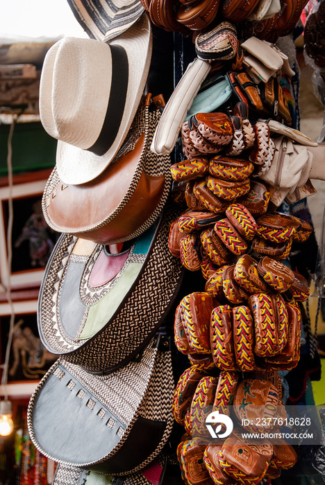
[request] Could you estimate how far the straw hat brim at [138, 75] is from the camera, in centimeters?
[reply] 117 centimeters.
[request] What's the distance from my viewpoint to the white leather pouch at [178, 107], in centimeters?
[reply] 103 centimeters.
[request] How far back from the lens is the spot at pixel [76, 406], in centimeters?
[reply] 129 centimeters.
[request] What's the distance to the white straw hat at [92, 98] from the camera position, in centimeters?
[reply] 115 centimeters.
